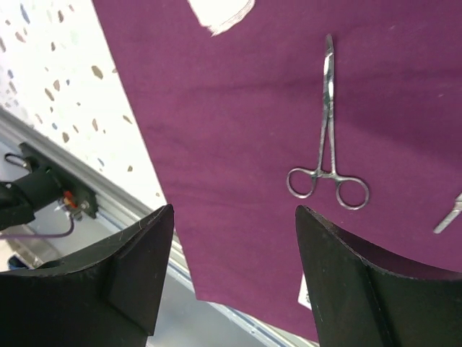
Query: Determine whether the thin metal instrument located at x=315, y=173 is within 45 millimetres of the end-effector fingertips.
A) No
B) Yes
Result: A)
